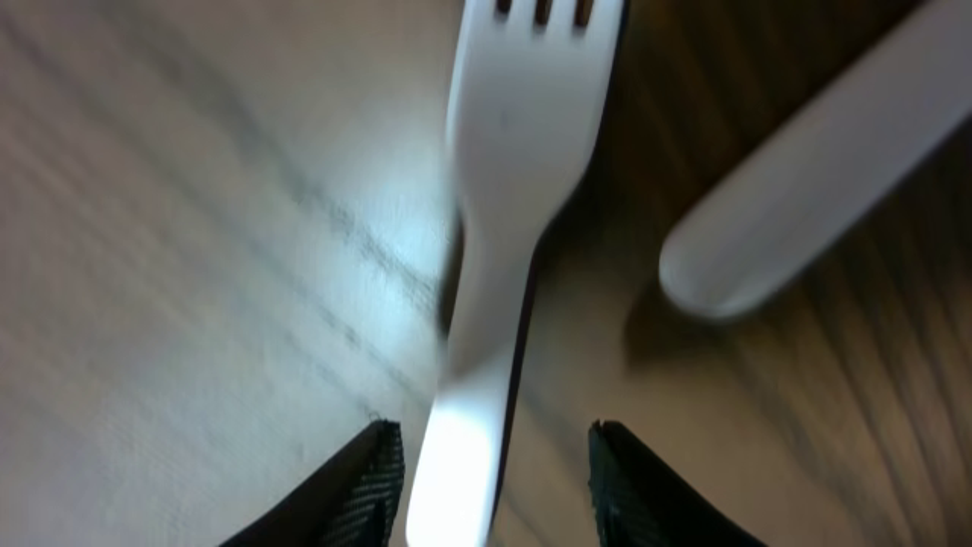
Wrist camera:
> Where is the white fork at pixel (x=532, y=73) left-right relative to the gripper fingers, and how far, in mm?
Close to 8 mm to the right.
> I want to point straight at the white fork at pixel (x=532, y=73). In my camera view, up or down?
The answer is up.
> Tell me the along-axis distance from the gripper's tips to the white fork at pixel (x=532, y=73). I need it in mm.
16 mm.
